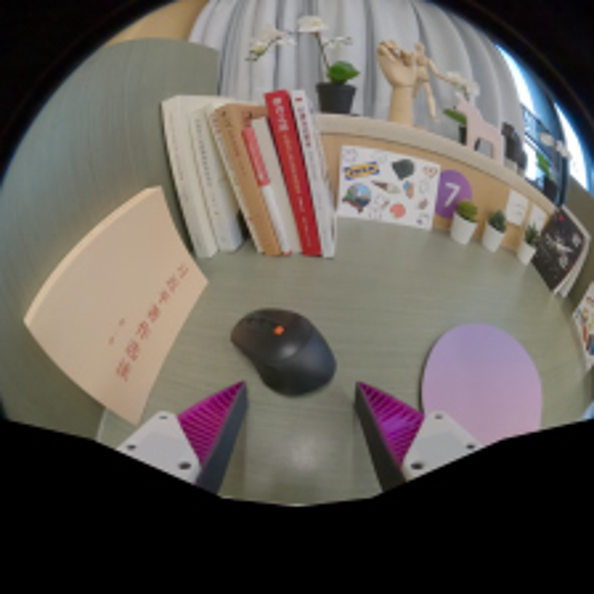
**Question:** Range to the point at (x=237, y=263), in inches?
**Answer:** About 13 in

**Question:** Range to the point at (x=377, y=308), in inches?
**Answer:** About 11 in

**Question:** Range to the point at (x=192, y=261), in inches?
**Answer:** About 11 in

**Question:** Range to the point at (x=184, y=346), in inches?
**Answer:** About 9 in

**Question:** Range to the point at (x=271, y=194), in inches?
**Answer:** About 11 in

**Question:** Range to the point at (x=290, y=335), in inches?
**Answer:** About 8 in

